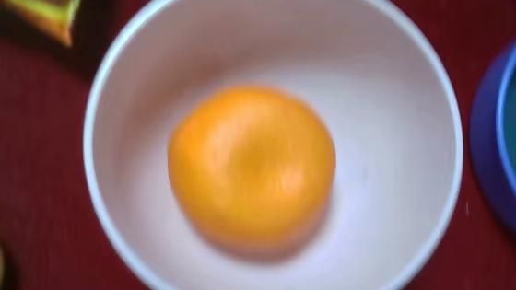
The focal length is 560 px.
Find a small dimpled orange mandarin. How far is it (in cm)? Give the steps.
Location: (252, 154)
Opposite edges: (202, 104), (306, 232)
Apparent size = √((306 - 202)² + (232 - 104)²) = 165 px
Real size ≈ 7.2 cm
Distance from the camera = focal length · real size / apparent size = 560 · 7.2 / 165 = 24.4 cm
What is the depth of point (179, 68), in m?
0.248
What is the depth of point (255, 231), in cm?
23.2
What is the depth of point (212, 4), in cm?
22.7
